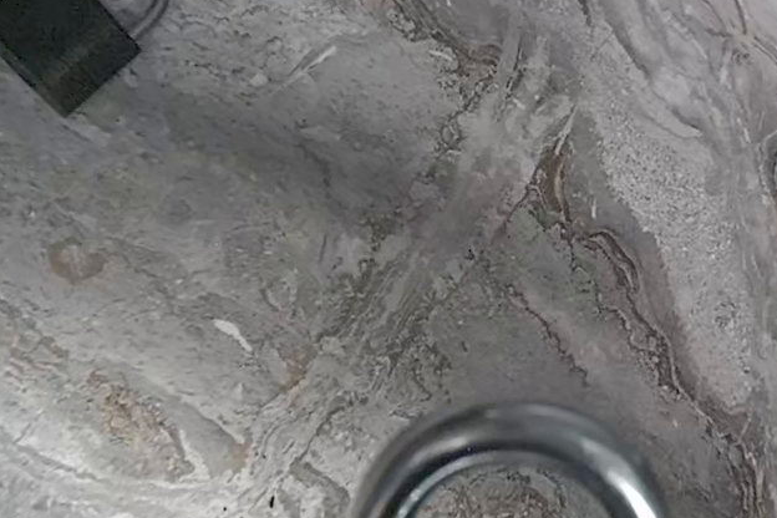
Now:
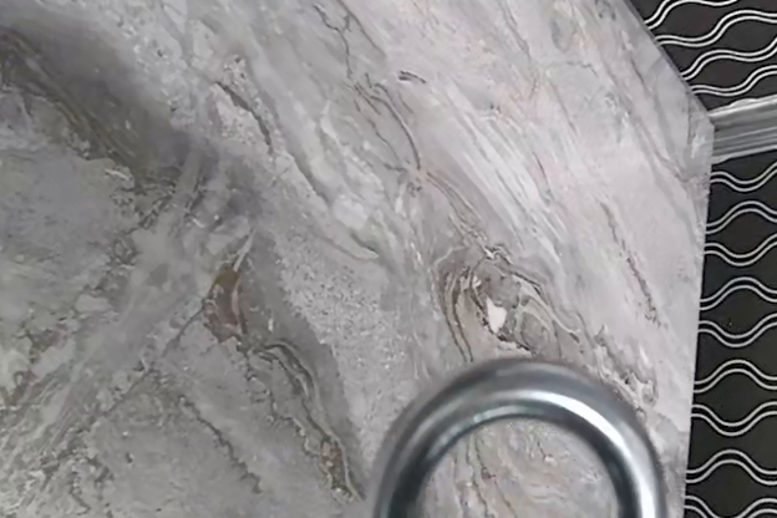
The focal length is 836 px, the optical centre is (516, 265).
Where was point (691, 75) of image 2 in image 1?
out of view
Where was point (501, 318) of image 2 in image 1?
out of view
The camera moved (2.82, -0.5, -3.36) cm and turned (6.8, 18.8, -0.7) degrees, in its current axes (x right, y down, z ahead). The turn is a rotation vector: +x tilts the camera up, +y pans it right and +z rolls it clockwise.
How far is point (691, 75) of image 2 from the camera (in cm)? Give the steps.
Same point in image 1: out of view, so can't triangulate
Estimated depth ≈ 84.1 cm
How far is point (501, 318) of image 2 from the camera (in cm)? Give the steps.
Same point in image 1: out of view, so can't triangulate
Estimated depth ≈ 52.9 cm
